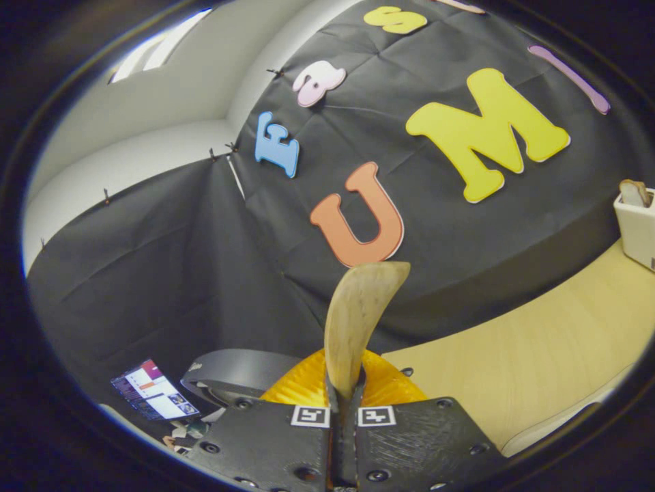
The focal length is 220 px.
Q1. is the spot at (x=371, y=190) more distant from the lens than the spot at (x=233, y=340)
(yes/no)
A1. no

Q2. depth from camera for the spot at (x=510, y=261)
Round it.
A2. 45 cm or so.

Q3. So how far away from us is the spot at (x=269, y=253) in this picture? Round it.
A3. Maybe 103 cm.

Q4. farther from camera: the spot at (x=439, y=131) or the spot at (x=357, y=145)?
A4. It would be the spot at (x=357, y=145).

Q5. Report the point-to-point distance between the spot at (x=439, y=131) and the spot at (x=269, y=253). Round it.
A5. It's about 88 cm.

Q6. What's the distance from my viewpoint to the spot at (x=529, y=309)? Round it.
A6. Maybe 39 cm.

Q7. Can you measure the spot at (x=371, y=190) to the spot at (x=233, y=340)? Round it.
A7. Around 87 cm.

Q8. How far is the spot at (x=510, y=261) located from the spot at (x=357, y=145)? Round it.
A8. Estimated: 59 cm.

